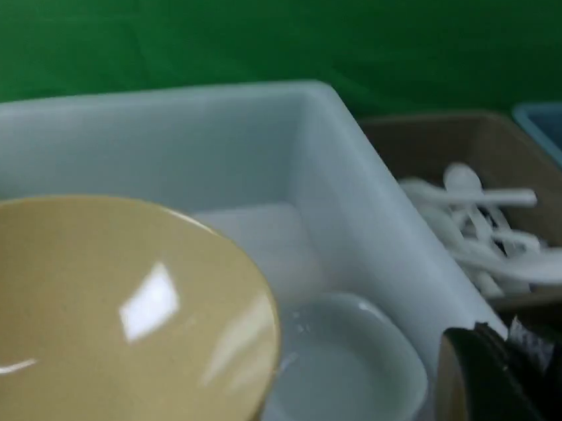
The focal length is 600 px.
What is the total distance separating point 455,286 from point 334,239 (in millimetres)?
189

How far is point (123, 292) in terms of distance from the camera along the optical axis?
0.367 metres

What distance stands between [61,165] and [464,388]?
0.553 m

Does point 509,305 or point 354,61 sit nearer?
point 509,305

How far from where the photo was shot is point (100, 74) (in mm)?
608

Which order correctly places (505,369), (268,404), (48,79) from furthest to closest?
(48,79) > (268,404) > (505,369)

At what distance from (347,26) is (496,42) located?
17.8 centimetres

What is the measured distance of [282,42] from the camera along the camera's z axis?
2.056 ft

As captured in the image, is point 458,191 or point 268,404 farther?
point 458,191

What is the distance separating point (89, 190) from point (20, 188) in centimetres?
6.5

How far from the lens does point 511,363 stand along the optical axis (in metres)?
0.099

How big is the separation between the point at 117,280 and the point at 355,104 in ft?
1.359

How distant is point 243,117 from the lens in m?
0.602

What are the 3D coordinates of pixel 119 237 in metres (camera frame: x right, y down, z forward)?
(-0.101, 0.017, 0.372)

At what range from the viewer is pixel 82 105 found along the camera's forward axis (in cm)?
55.5

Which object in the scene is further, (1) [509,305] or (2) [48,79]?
(2) [48,79]

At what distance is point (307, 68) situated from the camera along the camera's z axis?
0.653 meters

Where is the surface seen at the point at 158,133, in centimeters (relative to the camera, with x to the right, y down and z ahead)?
(-12.1, -7.6, 59.0)

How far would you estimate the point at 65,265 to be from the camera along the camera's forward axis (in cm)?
36.9

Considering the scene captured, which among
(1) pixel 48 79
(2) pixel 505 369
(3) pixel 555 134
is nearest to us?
(2) pixel 505 369

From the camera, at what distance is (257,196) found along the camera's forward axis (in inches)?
26.59

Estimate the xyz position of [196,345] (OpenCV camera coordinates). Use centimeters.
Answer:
(-4.7, 7.5, 32.9)

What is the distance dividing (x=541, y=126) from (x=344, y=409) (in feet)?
1.560
